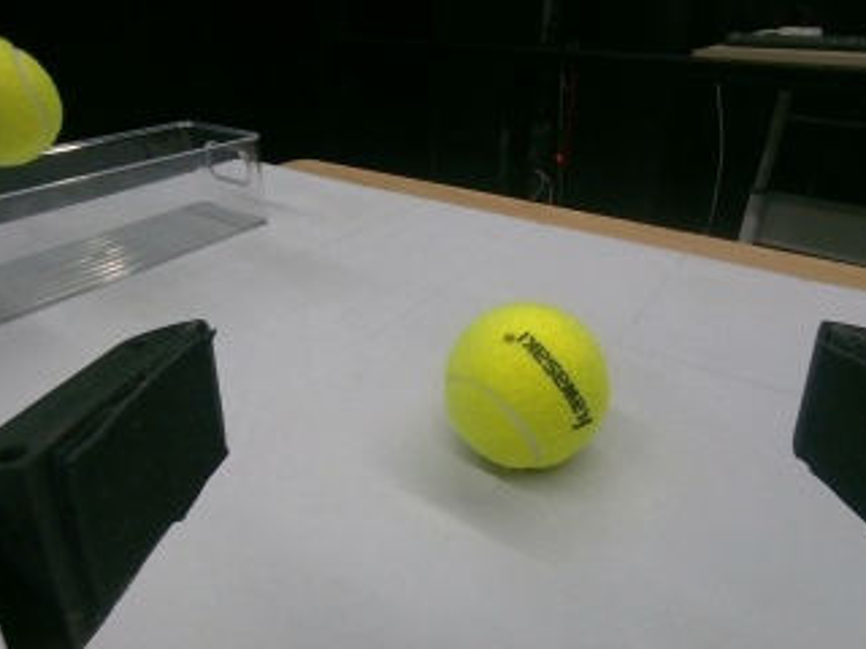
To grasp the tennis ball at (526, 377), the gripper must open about 6.0 cm.
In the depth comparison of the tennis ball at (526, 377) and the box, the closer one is the tennis ball.
